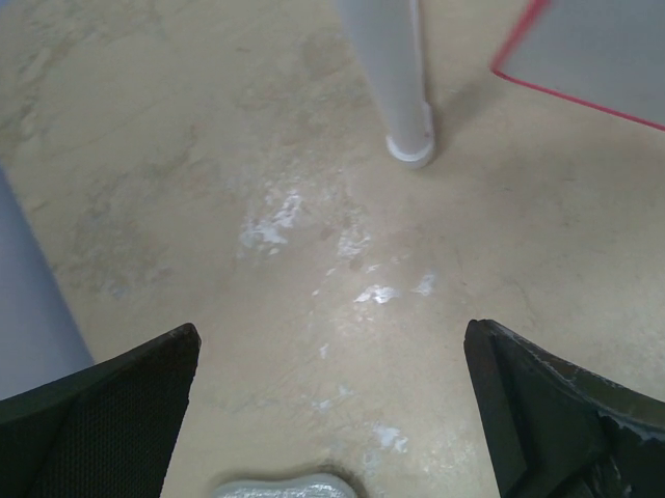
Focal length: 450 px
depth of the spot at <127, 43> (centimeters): 44.5
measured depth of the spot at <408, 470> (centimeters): 37.4
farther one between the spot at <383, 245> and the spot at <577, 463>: spot at <383, 245>
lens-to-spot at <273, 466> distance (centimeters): 40.6
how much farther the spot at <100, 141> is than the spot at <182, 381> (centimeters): 31.9
